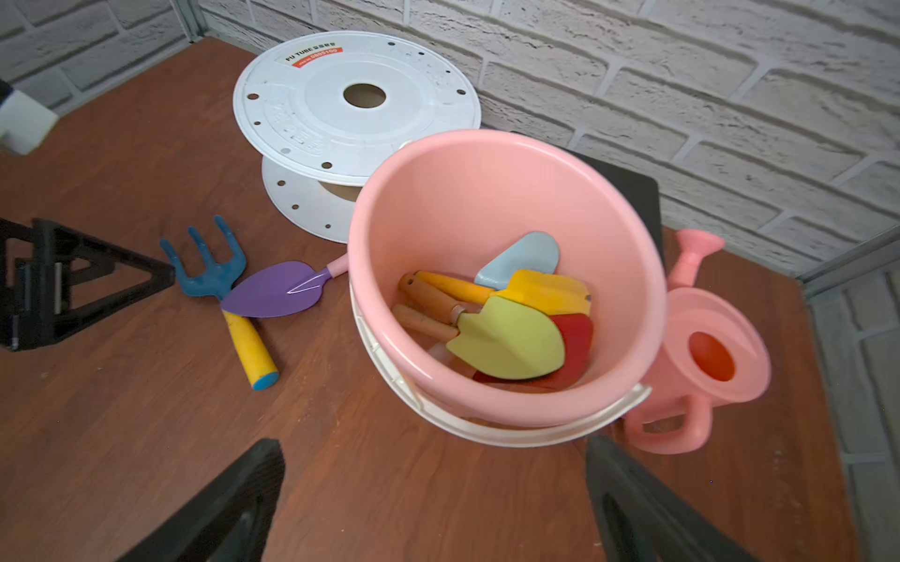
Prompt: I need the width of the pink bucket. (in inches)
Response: Approximately 8.0 in

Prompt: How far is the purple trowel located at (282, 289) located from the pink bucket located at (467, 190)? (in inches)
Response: Approximately 9.3 in

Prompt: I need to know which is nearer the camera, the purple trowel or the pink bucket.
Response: The pink bucket

